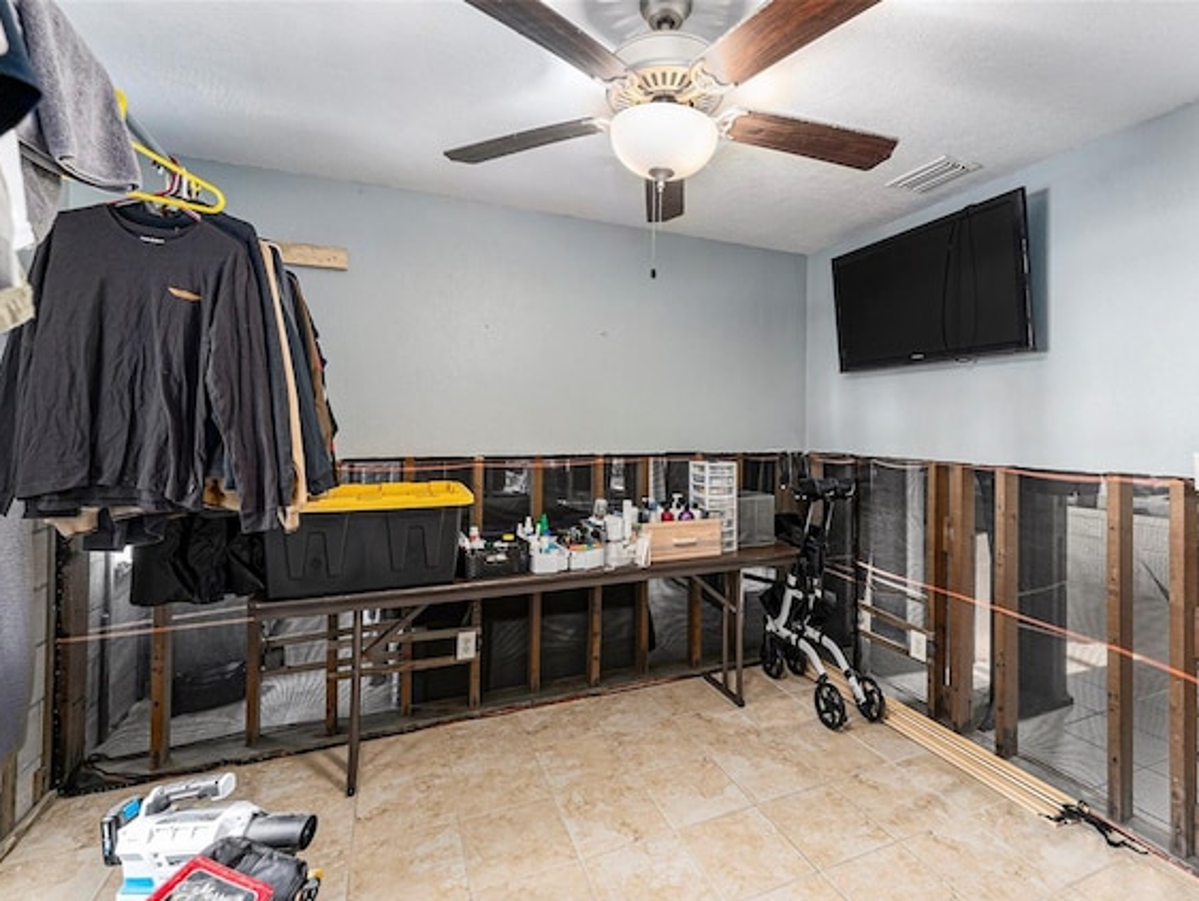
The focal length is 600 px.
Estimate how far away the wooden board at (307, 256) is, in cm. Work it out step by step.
Edges: (279, 252), (348, 260)
Physical size ≈ 32.5 cm
Apparent size = sqrt((348 - 279)^2 + (260 - 252)^2) = 69 px
Depth = focal length * physical size / apparent size = 600 * 32.5 / 69 = 282.6 cm
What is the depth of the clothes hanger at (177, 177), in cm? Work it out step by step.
Edges: (114, 95), (226, 207)
Physical size ≈ 42.6 cm
Apparent size = sqrt((226 - 114)^2 + (207 - 95)^2) = 158 px
Depth = focal length * physical size / apparent size = 600 * 42.6 / 158 = 161.8 cm
